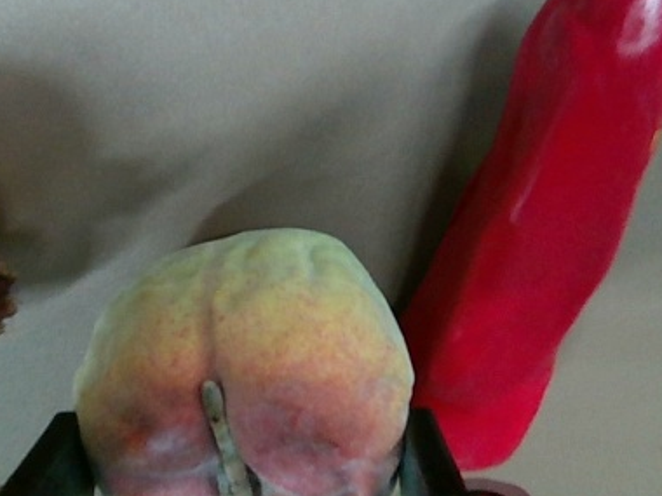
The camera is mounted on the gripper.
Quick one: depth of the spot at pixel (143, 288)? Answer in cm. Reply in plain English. The spot at pixel (143, 288) lies at roughly 14.0 cm from the camera.
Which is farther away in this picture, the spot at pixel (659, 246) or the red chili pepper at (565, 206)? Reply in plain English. Of the spot at pixel (659, 246) and the red chili pepper at (565, 206), the more distant from the viewpoint is the spot at pixel (659, 246).
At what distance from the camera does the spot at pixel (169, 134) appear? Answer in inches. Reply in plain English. Seen from the camera, the spot at pixel (169, 134) lies at a depth of 6.5 in.
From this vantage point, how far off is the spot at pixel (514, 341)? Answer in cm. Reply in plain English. Measured from the camera, the spot at pixel (514, 341) is 15.7 cm away.
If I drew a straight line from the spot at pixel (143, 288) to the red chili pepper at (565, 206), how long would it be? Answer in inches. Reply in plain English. The red chili pepper at (565, 206) lies at a distance from the spot at pixel (143, 288) of about 3.5 in.
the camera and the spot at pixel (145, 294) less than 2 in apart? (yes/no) No
